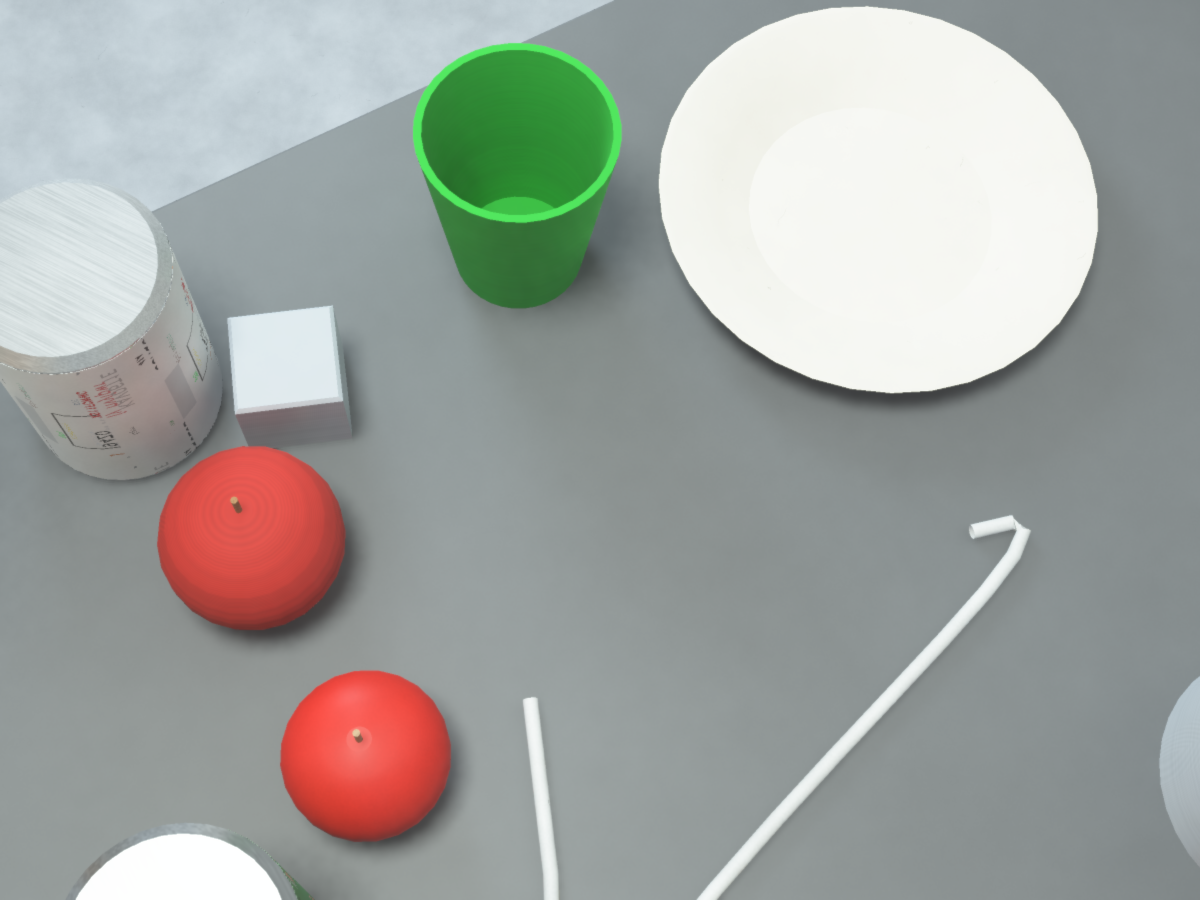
Give the depth of the plate at (878, 199) relative to the camera.
a: 70.4 centimeters
b: 46.7 centimeters
a
Give the depth of pixel (891, 86) relative to the camera.
a: 33.3 centimeters
b: 72.1 centimeters
c: 155.8 centimeters
d: 336.7 centimeters
b
Give the depth of pixel (848, 746) relative to the camera.
a: 29.4 centimeters
b: 270.7 centimeters
c: 61.7 centimeters
d: 129.2 centimeters
c
Give the depth of the cup at (517, 162) relative to the camera.
a: 67.8 centimeters
b: 40.1 centimeters
c: 114.6 centimeters
a
Give the depth of the can at (102, 331) relative to the camera.
a: 255.5 centimeters
b: 55.1 centimeters
c: 118.7 centimeters
b
Give the depth of the cube at (289, 377) relative to the camera.
a: 62.4 centimeters
b: 97.0 centimeters
a
Which would the camera see as farther away: pixel (509, 330) or pixel (142, 319)?
a: pixel (509, 330)
b: pixel (142, 319)
a
How far into the scene is pixel (691, 875), counting from the camera?
a: 28.9 centimeters
b: 60.2 centimeters
b
